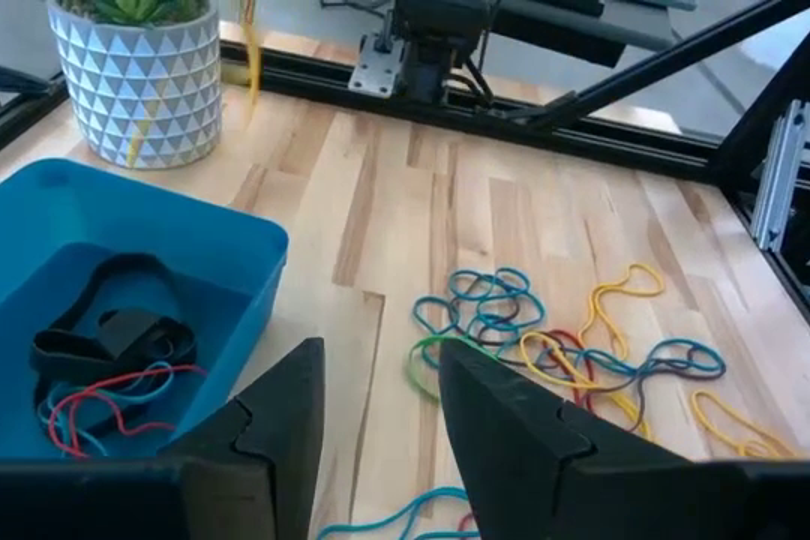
- Is the white plant pot seen at column 141, row 72 still farther away than 30 inches along the line the tool tip is pointing? True or false?
- False
- left/right + up/down from the gripper axis to the white plant pot seen at column 141, row 72
No need to be exact. Use a full sentence.
- The in-plane displacement between the gripper axis and the white plant pot seen at column 141, row 72 amounts to 6 inches to the left and 3 inches up.
